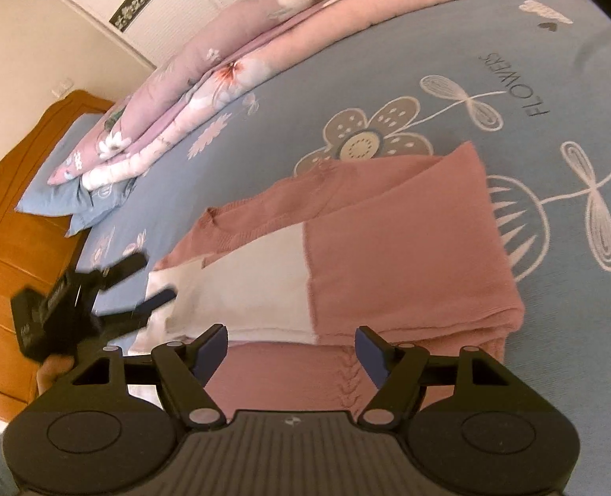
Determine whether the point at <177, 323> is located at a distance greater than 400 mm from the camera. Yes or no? no
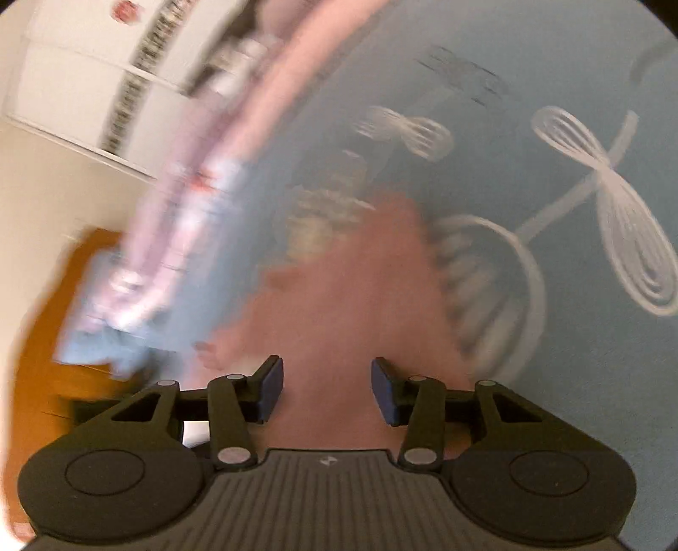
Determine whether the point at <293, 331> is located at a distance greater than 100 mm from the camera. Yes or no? yes
